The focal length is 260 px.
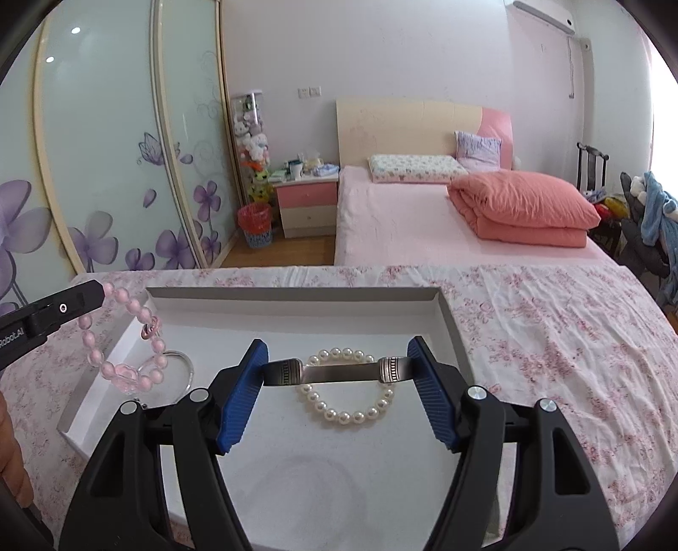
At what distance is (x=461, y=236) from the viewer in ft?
3.263

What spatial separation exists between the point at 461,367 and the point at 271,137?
7.069 ft

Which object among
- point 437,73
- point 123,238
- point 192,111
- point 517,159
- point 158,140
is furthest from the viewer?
point 517,159

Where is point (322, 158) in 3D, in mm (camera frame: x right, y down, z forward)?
(-127, -941, 1959)

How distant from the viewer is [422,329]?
0.732 feet

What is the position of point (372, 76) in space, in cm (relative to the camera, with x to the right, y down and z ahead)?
(25.8, -151.6, 156.3)

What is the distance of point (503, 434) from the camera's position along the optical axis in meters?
0.052

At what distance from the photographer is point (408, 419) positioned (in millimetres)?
157

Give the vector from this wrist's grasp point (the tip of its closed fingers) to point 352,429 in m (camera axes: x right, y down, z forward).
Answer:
(0.009, 0.068, 0.026)

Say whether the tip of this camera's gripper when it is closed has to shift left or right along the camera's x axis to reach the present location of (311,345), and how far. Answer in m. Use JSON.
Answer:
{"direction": "left", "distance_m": 0.025}

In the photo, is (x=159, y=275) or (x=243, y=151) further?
(x=243, y=151)

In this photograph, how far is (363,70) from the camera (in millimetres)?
1535

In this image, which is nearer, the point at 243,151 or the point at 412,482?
the point at 412,482

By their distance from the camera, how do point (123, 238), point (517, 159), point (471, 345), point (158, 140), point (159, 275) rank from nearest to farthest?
1. point (471, 345)
2. point (159, 275)
3. point (123, 238)
4. point (158, 140)
5. point (517, 159)

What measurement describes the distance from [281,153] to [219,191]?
1.954 feet

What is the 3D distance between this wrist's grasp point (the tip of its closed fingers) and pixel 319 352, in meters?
0.088

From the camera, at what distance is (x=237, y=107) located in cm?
158.1

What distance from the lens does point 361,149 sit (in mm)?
1832

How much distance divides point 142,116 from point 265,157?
3.460ft

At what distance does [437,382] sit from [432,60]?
2.297m

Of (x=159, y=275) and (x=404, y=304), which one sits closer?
(x=404, y=304)

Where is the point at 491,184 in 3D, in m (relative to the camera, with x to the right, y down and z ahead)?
(0.647, -0.384, 0.919)

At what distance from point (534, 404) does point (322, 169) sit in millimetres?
1891

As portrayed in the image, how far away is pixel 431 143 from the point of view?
1766mm

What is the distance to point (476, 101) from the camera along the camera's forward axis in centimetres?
158.0

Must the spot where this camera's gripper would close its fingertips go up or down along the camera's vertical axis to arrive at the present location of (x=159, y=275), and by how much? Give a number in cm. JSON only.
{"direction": "up", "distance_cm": 3.6}

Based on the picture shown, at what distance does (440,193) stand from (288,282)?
4.490 ft
